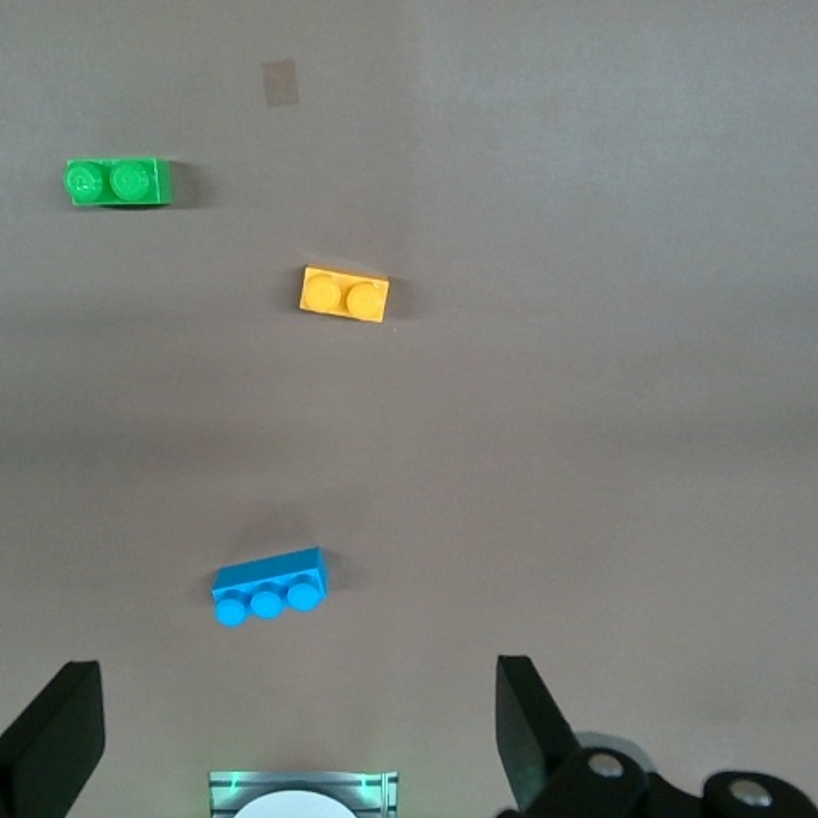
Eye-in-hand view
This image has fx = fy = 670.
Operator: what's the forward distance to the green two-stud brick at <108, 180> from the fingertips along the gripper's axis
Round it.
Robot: ~12 in.
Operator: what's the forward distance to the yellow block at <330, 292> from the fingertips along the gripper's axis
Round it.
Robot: ~13 in.
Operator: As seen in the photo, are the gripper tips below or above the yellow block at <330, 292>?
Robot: Below.
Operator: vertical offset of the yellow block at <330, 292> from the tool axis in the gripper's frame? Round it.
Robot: 5 in up.
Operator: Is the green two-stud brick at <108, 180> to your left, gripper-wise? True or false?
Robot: True.
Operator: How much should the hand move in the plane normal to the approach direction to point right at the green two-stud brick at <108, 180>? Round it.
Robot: 6 in left, then 8 in up.
